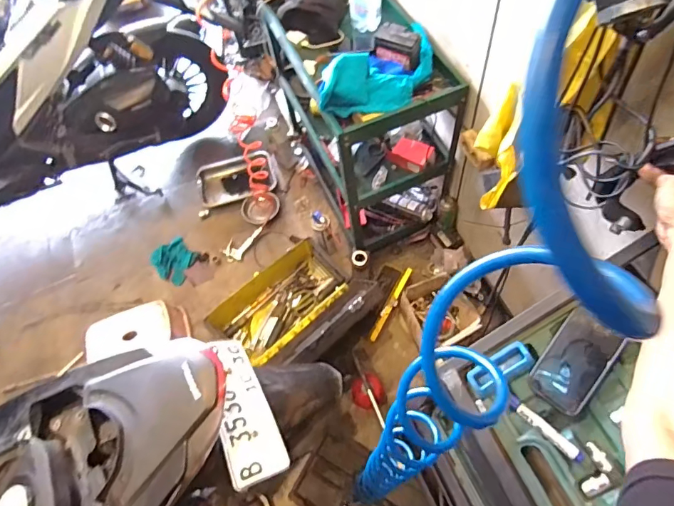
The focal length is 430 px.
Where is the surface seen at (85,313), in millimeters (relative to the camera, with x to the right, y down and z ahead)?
(-964, 227, 1803)

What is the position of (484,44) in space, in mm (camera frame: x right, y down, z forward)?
(344, -485, 940)

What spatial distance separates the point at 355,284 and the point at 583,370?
978mm

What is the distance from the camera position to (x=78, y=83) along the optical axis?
5.203 ft

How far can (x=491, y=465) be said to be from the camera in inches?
26.41

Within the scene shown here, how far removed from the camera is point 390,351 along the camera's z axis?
154.4cm

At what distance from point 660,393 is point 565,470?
1.193ft

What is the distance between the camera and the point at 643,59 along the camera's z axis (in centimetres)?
53.1

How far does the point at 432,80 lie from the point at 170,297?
4.226ft

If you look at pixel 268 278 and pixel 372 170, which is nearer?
pixel 372 170

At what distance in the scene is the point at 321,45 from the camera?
1.253 meters

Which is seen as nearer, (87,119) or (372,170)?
(372,170)

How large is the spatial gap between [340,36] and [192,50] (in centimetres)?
86.3

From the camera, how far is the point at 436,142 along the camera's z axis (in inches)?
55.03

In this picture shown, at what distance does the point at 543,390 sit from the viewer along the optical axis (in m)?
0.644

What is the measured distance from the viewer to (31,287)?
1.918 m

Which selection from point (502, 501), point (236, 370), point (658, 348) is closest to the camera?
point (658, 348)

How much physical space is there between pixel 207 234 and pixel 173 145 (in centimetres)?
58.5

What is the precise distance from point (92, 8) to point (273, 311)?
1124 mm

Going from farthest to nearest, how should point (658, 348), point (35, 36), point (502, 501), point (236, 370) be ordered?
point (35, 36), point (236, 370), point (502, 501), point (658, 348)

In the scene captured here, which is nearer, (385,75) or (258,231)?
(385,75)

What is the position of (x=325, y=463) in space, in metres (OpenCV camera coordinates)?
(-0.028, 0.653, 1.419)

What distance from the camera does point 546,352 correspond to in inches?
25.64
